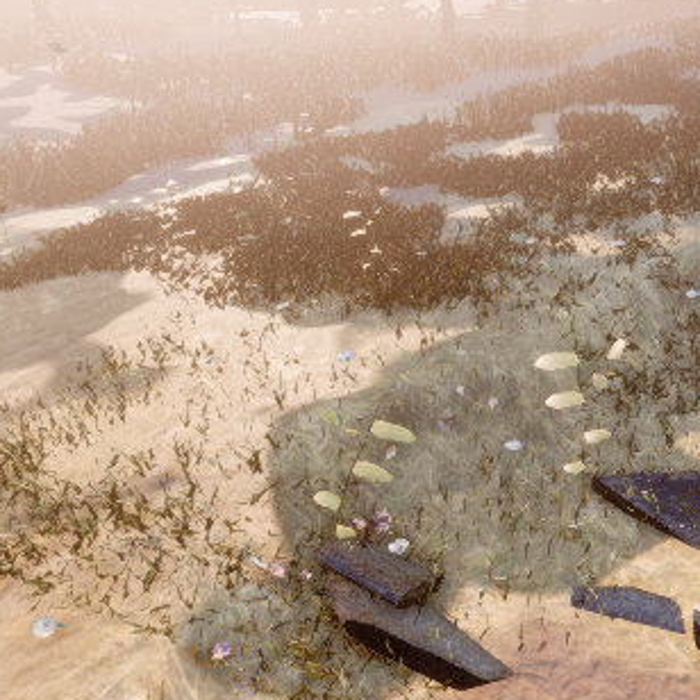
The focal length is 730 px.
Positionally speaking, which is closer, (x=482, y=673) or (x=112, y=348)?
(x=482, y=673)

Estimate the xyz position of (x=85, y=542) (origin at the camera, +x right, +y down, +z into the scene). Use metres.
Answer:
(-2.77, 2.06, 8.26)

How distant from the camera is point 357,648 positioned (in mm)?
6851

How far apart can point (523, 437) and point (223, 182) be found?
17099mm

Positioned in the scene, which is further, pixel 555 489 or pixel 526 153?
pixel 526 153

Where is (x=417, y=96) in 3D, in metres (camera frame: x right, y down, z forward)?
(3.65, -13.09, 37.34)

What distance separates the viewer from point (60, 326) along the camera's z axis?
47.2ft

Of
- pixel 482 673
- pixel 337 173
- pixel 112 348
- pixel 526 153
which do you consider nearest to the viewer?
pixel 482 673

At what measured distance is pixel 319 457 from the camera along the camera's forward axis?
8599 millimetres

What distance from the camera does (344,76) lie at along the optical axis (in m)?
39.7

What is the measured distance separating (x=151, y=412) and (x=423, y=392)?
3.78m

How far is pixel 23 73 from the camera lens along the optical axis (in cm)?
4264

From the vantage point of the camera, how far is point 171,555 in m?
7.44

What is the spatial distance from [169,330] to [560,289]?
6.69 m

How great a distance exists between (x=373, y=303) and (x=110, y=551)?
560 centimetres

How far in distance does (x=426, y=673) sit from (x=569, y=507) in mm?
2707

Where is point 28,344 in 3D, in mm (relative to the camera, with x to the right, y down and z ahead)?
(-5650, -112, 13977)

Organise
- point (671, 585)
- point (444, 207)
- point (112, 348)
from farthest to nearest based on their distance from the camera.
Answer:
point (444, 207) > point (112, 348) > point (671, 585)

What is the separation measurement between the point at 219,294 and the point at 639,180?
9.19m

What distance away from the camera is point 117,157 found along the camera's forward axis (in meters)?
30.1

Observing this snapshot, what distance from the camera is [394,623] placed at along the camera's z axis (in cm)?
657

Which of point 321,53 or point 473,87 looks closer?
point 473,87

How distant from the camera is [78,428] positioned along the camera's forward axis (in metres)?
10.0
